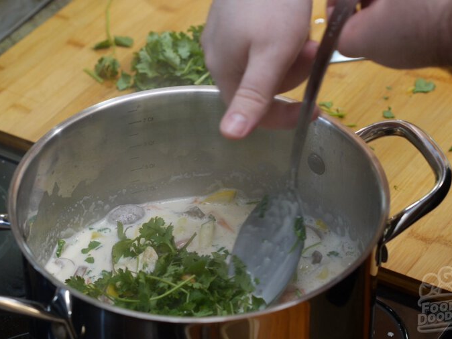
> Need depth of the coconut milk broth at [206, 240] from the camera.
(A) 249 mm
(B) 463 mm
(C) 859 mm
(C)
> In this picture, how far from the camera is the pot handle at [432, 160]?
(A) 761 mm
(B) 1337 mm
(A)
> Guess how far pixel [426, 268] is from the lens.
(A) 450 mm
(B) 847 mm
(B)
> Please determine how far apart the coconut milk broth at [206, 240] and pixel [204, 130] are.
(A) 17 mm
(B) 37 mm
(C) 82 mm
(C)
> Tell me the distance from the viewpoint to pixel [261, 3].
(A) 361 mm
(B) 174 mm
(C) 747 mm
(C)
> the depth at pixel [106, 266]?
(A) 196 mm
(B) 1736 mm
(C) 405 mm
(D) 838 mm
(D)
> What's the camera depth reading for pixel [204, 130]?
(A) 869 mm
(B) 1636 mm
(A)
